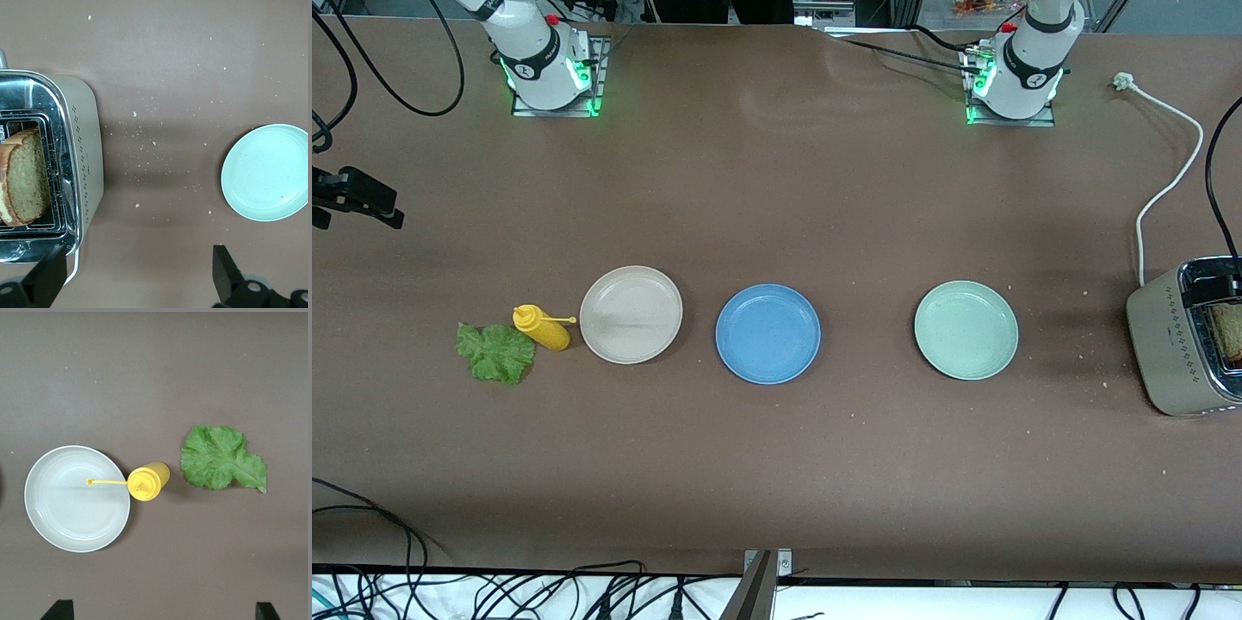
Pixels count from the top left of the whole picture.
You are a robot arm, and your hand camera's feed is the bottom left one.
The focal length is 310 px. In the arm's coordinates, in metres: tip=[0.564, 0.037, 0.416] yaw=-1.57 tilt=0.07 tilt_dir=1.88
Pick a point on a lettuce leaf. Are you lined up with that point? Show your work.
Lettuce leaf: pixel (220, 459)
Going straight down, the gripper lands at: (194, 497)
Error right in the picture ~ 0.046 m
Error up in the picture ~ 0.070 m
Picture right, in the arm's axes = (cos(yaw), sin(yaw)) = (cos(-1.57), sin(-1.57)) = (0.001, -1.000)
Picture up, in the arm's axes = (-sin(yaw), cos(yaw)) = (1.000, 0.001)
Move = error right * picture right + error up * picture up = 0.046 * (0.001, -1.000) + 0.070 * (1.000, 0.001) = (0.070, -0.046) m
Target = tip + move = (0.564, 0.037) + (0.070, -0.046) = (0.634, -0.009) m
Distance to move = sqrt(0.070**2 + (-0.046)**2) = 0.084 m
Lined up (within 0.02 m)? 0.084 >= 0.02, so no
